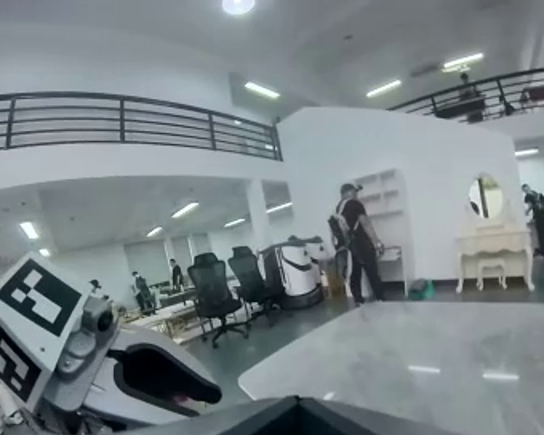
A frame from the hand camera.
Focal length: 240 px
**Range to point column 503, row 194?**
roughly 2.39 m

**Which of point column 476, row 370 and point column 208, row 122 is the camera farther from?**
point column 208, row 122

**Give me the range from the camera to point column 439, row 291.**
roughly 2.67 m

**Is point column 428, row 234 further back in the scene than point column 324, row 130? Return a boolean.**
false

**How far away from the viewer does point column 468, row 179 sit?**
roughly 2.70 m

